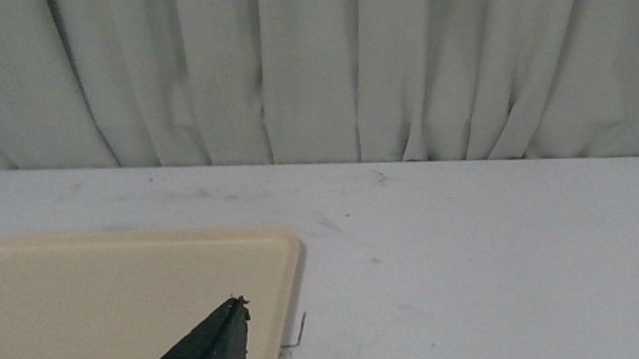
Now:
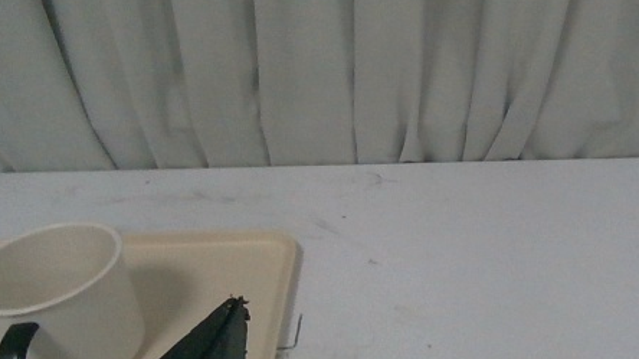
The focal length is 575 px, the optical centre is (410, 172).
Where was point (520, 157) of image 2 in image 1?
[524, 156]
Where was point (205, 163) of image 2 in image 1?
[208, 161]
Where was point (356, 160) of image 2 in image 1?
[359, 159]
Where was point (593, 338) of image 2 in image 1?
[597, 337]
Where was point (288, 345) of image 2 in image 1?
[292, 343]
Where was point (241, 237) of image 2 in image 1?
[244, 235]
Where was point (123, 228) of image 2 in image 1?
[126, 226]
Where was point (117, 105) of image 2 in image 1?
[120, 103]
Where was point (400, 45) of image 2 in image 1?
[404, 43]
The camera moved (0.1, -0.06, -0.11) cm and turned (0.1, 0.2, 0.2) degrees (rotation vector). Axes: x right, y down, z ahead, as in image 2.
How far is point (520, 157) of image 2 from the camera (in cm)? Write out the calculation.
Same point in image 1: (524, 156)
Lens distortion: small
Corrected for the turn = (524, 156) rotated by (-0.1, -0.2, -0.2) degrees = (522, 157)
Disparity in x = 522 - 520 = 2 px, too small to triangulate
Depth by eye ~ 68.2 cm
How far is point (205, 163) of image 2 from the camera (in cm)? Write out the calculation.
Same point in image 1: (208, 161)
Lens distortion: small
Corrected for the turn = (208, 161) rotated by (-0.1, -0.2, -0.2) degrees = (206, 163)
Disparity in x = 206 - 205 = 1 px, too small to triangulate
Depth by eye ~ 66.3 cm
